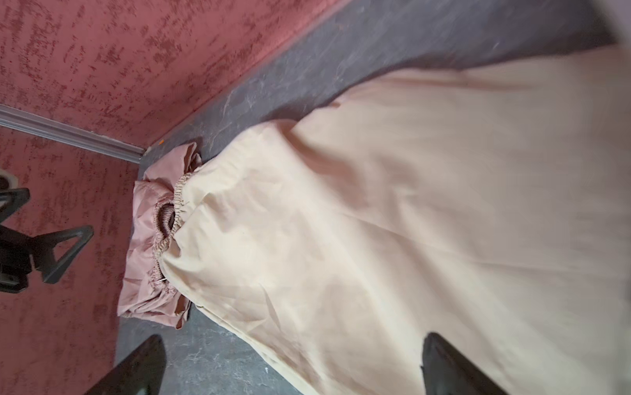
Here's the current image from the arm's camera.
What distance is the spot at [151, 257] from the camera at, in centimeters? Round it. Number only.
47
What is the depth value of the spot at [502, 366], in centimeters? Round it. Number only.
20
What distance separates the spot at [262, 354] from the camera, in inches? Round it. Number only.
12
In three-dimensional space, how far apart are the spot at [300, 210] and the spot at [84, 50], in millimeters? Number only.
460
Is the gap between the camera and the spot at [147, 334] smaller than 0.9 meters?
Yes.
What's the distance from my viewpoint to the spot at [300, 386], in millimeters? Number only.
258
